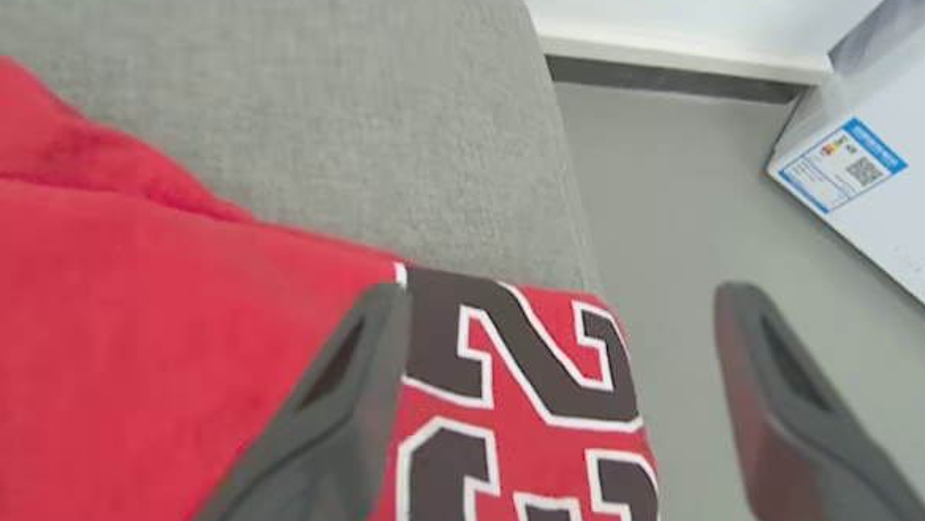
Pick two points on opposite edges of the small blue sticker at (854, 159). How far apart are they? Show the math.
Actual size ≈ 8.6 cm
Edges: (805, 195), (881, 141)
Apparent size = √((881 − 805)² + (195 − 141)²) = 93 px
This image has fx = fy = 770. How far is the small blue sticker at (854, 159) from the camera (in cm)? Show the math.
Depth = focal length × actual size / apparent size = 770 × 8.6 / 93 = 71.2 cm
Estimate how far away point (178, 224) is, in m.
0.162
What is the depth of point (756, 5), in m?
0.678
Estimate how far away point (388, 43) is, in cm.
26.3
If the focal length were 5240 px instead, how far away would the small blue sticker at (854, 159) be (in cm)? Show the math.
Depth = focal length × actual size / apparent size = 5240 × 8.6 / 93 = 484.6 cm
